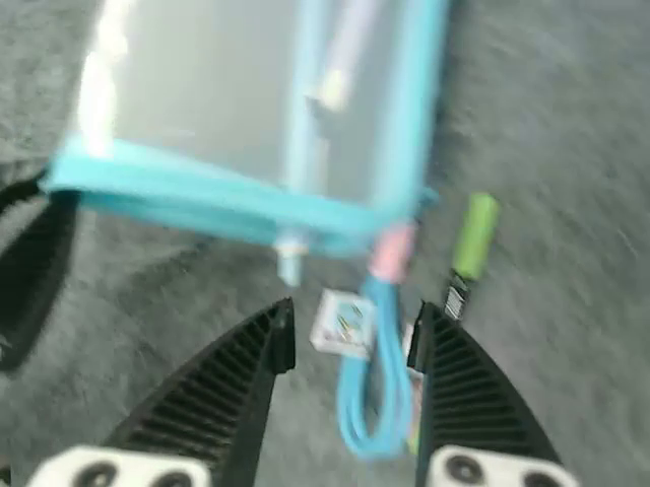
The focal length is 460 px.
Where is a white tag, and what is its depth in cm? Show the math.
Pixel: (343, 325)
Edge pixels: (339, 353), (350, 293)
Size in the image = √((350 - 339)² + (353 - 293)²) = 61 px
Real size ≈ 3.2 cm
Distance from the camera = focal length × real size / size in the image = 460 × 3.2 / 61 = 24.1 cm
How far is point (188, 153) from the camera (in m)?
0.220
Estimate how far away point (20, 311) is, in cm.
14.2
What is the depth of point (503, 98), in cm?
22.5
